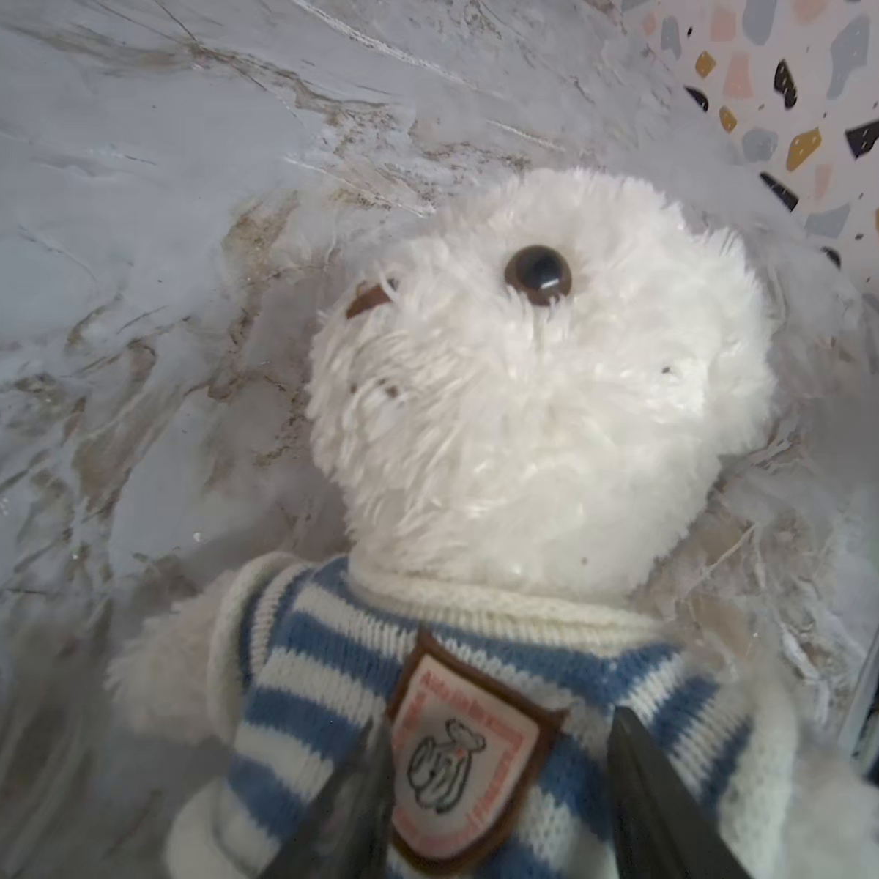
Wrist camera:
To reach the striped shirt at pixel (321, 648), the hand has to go left.
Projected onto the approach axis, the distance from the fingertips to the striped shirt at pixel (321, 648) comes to 0.9 in.
